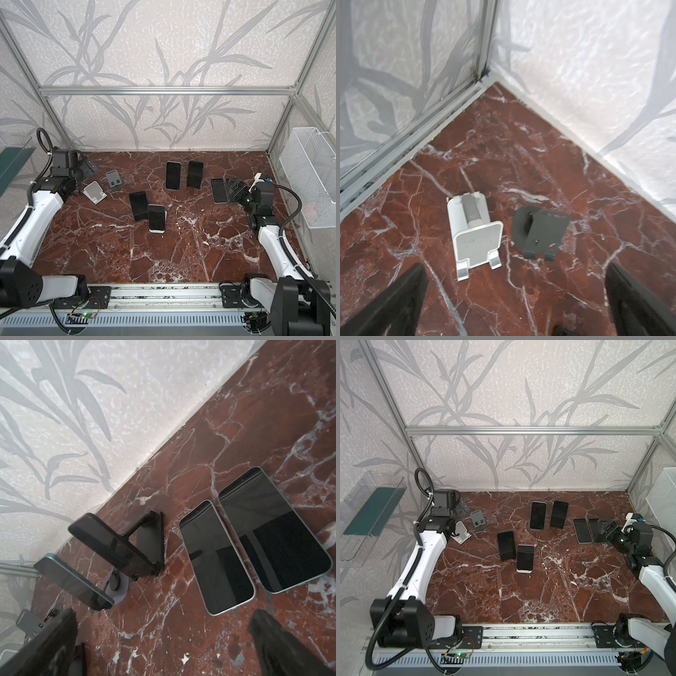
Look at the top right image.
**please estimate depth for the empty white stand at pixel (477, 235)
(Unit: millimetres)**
About 252 mm.

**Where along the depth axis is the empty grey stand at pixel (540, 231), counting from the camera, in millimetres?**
About 294 mm.

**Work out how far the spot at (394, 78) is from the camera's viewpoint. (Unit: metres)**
About 0.327 m.

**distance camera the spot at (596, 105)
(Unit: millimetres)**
About 421 mm.

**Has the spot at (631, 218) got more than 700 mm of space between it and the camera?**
No.

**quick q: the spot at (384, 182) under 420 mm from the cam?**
Yes.

